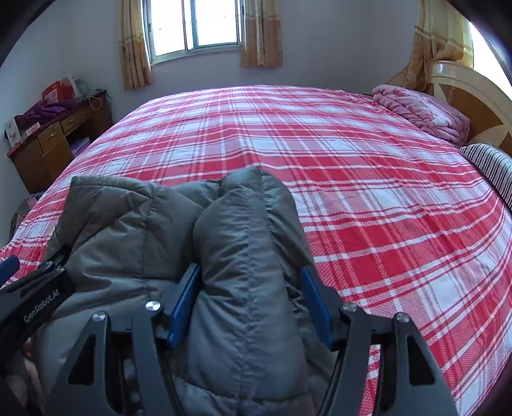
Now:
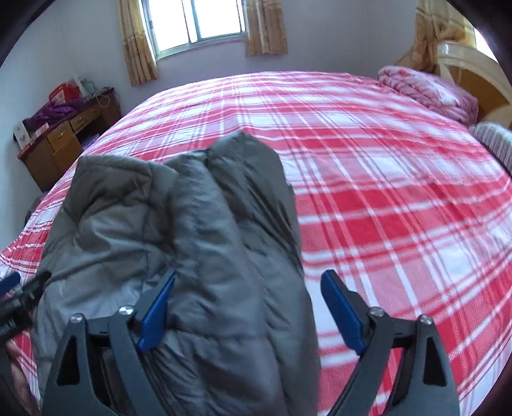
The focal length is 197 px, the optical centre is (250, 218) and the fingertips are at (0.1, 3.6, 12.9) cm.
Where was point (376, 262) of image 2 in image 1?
[377, 300]
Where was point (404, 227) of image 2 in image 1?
[402, 264]
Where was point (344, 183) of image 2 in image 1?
[348, 220]
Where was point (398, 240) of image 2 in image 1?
[397, 277]
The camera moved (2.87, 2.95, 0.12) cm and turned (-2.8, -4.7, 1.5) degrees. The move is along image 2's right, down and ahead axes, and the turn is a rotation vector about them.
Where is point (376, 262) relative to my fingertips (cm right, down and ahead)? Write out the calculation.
In image 1: (377, 300)
Lens distortion: too large to triangulate
Depth ≈ 14.1 cm
Right of the camera ≈ 10.8 cm
Down from the camera ≈ 3.8 cm
Offset = (right, down, depth) - fingertips = (10.8, 3.8, 14.1) - (0.1, 3.6, 12.9) = (10.7, 0.2, 1.2) cm
Would the fingertips close on that exact spot? no
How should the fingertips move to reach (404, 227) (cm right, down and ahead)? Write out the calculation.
In image 1: (402, 264)
Lens distortion: too large to triangulate
Depth ≈ 15.8 cm
Right of the camera ≈ 16.0 cm
Down from the camera ≈ 1.0 cm
Offset = (right, down, depth) - fingertips = (16.0, 1.0, 15.8) - (0.1, 3.6, 12.9) = (15.9, -2.6, 2.9) cm
Would the fingertips close on that exact spot? no
